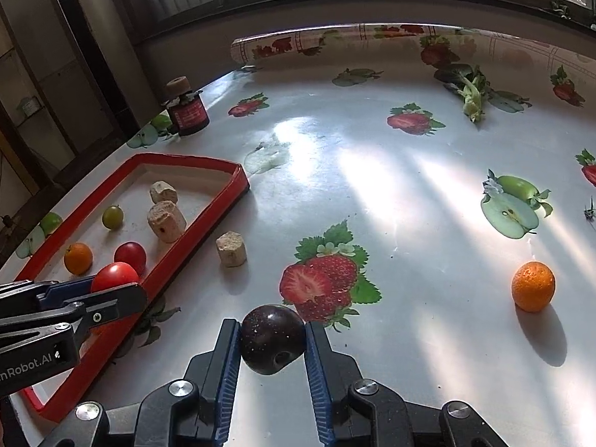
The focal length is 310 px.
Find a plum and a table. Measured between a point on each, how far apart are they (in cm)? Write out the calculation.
Plum: pixel (272, 344), depth ≈ 11.3 cm
Table: pixel (414, 213), depth ≈ 24.6 cm
Gap in the image plane ≈ 13.8 cm
Depth gap = 24.6 − 11.3 = 13.3 cm
Straight-line distance = √(gap in the image plane² + depth gap²) = √(13.8² + 13.3²) = 19.2 cm
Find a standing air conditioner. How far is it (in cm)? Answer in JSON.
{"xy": [84, 30], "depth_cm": 128.0}
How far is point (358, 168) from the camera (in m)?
0.30
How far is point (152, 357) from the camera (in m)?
0.22
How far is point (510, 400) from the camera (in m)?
0.13
